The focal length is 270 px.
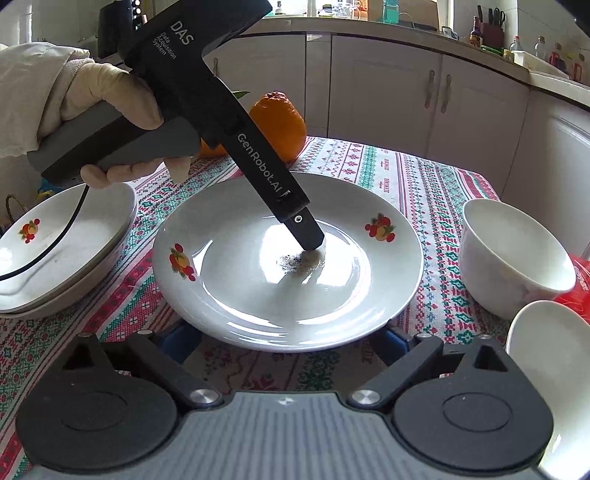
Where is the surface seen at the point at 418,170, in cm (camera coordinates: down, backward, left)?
(-12.1, -35.5, -19.4)

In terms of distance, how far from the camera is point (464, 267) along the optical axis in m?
0.17

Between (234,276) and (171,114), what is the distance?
10.6cm

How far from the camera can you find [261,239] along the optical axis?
0.19 metres

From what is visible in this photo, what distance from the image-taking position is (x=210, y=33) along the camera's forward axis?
106 mm

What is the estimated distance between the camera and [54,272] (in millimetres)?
186

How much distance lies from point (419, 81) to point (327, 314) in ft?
3.07

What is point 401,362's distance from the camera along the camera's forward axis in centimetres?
7.2

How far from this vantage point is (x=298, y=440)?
0.04m

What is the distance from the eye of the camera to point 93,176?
151mm

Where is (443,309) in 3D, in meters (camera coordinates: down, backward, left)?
(0.039, -0.168, -0.111)

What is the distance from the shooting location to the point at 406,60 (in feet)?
2.23

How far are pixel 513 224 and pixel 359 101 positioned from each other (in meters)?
0.82

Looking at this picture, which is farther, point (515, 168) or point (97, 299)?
point (515, 168)

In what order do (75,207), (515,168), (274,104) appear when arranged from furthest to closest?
(515,168) > (274,104) > (75,207)

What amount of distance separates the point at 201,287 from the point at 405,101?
947 millimetres

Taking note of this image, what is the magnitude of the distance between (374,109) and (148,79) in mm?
906

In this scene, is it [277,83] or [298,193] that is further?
[277,83]

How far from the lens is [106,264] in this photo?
0.541ft

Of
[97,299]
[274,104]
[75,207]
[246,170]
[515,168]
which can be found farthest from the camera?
[515,168]

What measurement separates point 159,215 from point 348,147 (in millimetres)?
302

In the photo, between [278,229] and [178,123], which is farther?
[278,229]

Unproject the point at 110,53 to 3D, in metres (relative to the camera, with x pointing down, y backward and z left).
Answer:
(-0.956, -0.842, 0.840)
